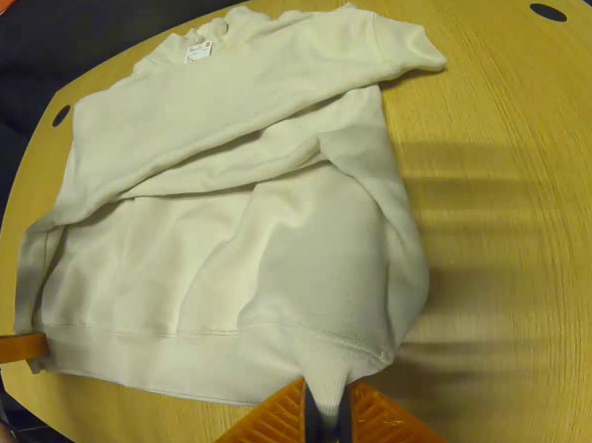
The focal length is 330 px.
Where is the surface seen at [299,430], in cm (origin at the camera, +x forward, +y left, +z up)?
(9.2, 0.1, -8.5)

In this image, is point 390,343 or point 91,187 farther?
point 91,187

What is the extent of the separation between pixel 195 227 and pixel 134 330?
0.111 meters

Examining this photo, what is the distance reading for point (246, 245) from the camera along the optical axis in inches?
8.68

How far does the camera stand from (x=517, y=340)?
0.513ft

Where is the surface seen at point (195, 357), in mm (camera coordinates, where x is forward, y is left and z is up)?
(205, 75, -110)

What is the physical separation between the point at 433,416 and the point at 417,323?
75 mm

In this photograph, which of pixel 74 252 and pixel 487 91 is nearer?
pixel 487 91

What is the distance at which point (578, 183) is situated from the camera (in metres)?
0.175

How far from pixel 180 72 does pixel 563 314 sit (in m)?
0.460

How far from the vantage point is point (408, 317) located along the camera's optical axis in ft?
0.533

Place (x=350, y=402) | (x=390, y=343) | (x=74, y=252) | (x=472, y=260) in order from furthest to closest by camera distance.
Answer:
(x=74, y=252)
(x=472, y=260)
(x=390, y=343)
(x=350, y=402)

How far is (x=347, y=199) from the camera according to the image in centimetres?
19.4

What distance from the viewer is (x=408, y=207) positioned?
191mm

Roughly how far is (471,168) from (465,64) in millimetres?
140

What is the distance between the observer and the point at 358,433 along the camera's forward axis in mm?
88

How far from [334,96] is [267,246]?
0.154 m

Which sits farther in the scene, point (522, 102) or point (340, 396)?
point (522, 102)

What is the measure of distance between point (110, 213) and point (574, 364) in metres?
0.414

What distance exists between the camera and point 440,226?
201 millimetres

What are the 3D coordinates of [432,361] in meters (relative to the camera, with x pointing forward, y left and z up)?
(0.171, -0.085, -0.101)

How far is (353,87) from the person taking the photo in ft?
0.811

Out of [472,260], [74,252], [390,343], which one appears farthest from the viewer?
[74,252]
